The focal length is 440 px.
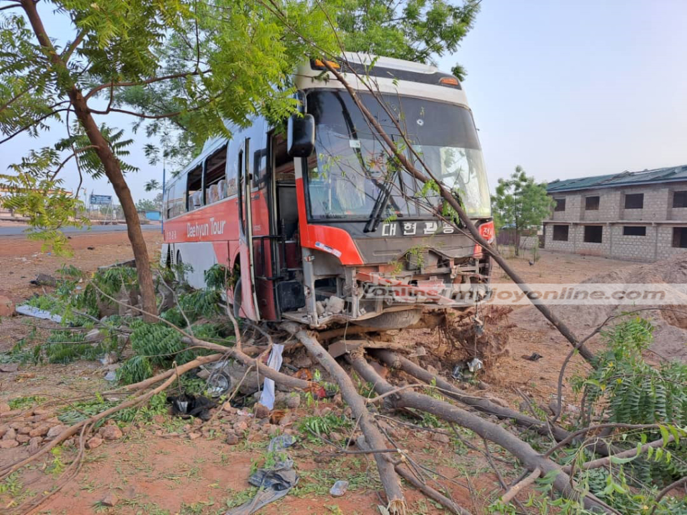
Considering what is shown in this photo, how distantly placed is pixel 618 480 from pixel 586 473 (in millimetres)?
824

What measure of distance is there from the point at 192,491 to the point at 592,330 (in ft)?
25.5

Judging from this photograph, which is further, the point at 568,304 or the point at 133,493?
the point at 568,304

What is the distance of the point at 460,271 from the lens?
17.6ft

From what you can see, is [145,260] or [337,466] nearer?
[337,466]

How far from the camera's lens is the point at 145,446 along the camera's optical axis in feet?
11.8

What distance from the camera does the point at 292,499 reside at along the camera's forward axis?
286 cm

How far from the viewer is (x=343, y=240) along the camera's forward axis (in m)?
4.58

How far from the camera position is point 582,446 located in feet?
7.44

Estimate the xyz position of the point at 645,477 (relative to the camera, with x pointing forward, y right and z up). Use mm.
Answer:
(2965, 2014, -1472)

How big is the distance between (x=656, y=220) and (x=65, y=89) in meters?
27.7

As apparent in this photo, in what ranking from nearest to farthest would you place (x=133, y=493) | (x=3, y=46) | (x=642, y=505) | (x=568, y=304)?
1. (x=642, y=505)
2. (x=133, y=493)
3. (x=3, y=46)
4. (x=568, y=304)

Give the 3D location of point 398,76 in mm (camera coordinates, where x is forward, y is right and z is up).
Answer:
(5230, 652, 2130)

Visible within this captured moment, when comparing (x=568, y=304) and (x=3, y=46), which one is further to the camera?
(x=568, y=304)

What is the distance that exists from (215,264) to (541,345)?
6.00 meters

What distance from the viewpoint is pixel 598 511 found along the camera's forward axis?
2.39m

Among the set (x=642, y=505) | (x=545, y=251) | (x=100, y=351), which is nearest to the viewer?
(x=642, y=505)

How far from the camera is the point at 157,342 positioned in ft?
17.7

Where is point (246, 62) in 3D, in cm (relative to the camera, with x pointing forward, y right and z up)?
(457, -100, 201)

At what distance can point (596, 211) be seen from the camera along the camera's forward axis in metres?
28.0

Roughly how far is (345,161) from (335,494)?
10.4 feet

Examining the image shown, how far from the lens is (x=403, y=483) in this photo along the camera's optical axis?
301cm

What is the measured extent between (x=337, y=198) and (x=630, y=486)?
3.42m
